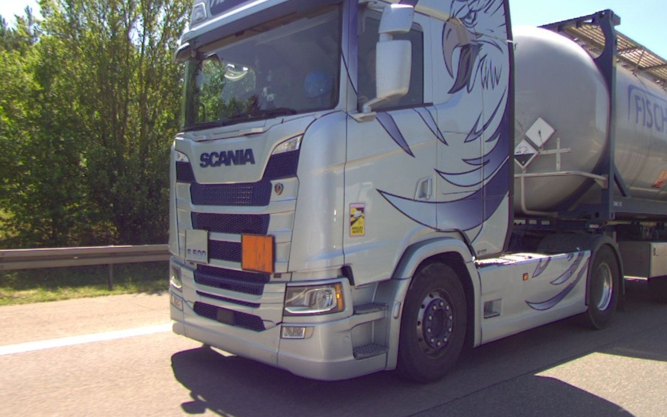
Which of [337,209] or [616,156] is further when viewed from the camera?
[616,156]

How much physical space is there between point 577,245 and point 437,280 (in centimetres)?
353

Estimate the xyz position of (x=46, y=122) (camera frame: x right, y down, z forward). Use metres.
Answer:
(-6.62, -1.91, 12.66)

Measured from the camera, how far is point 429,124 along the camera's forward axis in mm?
4988

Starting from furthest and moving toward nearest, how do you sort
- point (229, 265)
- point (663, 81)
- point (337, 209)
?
point (663, 81) > point (229, 265) > point (337, 209)

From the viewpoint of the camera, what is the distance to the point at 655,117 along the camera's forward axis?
892 centimetres

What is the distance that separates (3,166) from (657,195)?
12801mm

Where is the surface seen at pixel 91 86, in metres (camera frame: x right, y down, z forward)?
(-5.67, -2.75, 13.00)

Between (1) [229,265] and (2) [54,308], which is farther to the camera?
(2) [54,308]

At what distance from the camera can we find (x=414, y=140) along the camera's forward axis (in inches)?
191

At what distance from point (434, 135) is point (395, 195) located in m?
0.68

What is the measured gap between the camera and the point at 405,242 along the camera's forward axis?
482 cm

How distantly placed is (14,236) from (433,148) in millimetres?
10773

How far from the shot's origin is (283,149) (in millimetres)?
5113

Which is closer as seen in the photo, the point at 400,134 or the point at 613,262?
the point at 400,134

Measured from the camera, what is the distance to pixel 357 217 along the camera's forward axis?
15.0ft

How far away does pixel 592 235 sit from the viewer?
314 inches

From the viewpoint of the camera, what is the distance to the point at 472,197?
5.52 meters

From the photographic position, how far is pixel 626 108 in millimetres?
8117

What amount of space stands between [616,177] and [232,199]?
17.1 ft

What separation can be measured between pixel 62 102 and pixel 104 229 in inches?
150

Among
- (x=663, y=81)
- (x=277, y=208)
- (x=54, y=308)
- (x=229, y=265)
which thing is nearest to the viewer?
(x=277, y=208)

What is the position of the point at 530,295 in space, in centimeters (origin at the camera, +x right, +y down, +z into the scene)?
(201, 87, 625)
